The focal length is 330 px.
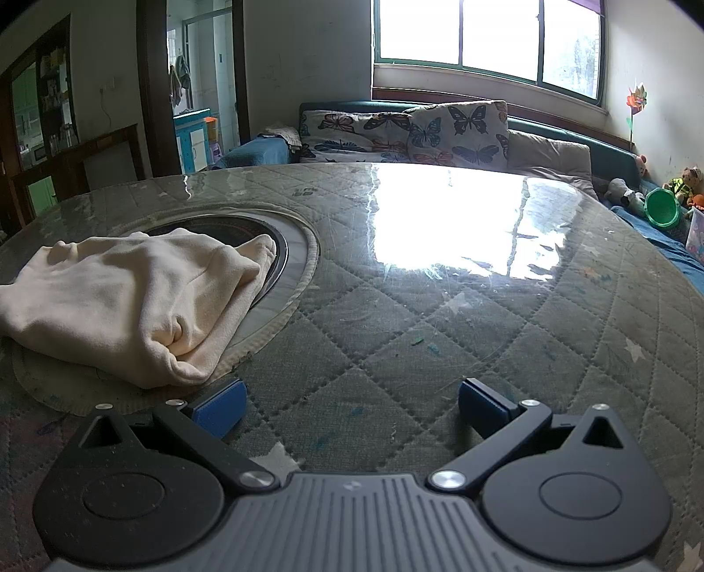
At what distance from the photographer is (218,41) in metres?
2.975

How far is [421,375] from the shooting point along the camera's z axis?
176 millimetres

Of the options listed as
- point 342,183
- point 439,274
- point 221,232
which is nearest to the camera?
point 439,274

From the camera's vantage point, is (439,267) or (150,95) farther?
(150,95)

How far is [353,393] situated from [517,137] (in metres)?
1.923

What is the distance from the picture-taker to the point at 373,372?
17.8 cm

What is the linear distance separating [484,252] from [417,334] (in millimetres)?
136

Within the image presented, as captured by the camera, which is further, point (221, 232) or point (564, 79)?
point (564, 79)

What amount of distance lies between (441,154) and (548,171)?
62.8 centimetres

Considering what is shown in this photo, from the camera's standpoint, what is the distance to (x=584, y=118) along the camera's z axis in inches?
74.38

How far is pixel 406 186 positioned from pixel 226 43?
183.55 inches

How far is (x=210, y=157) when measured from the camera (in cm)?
324.2

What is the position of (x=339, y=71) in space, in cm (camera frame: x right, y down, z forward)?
(-7.9, -141.6, 160.9)

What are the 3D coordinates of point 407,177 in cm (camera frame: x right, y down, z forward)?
(8.4, -19.8, 47.0)

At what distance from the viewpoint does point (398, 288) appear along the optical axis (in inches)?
9.47

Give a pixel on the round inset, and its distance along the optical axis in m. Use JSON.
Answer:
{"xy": [282, 260], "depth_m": 0.278}

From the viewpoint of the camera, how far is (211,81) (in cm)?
326.2

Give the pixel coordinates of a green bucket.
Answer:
[662, 214]

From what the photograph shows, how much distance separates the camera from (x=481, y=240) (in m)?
0.305
